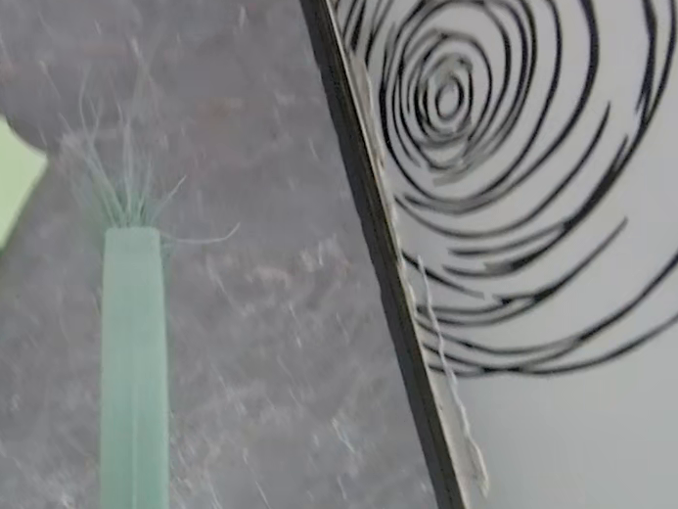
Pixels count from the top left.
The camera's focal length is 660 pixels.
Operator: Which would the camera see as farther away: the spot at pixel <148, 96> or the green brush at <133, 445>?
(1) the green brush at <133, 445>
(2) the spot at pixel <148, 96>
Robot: (2) the spot at pixel <148, 96>
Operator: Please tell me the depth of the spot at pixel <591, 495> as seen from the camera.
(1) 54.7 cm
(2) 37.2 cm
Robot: (2) 37.2 cm
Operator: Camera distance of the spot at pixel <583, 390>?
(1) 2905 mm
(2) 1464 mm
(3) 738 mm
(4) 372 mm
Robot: (4) 372 mm
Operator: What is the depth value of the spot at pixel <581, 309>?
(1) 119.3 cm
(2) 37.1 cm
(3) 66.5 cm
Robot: (2) 37.1 cm
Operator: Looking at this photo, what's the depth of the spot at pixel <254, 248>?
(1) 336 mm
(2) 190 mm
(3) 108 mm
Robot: (1) 336 mm
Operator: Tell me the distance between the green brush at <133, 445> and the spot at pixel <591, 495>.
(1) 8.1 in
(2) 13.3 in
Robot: (2) 13.3 in
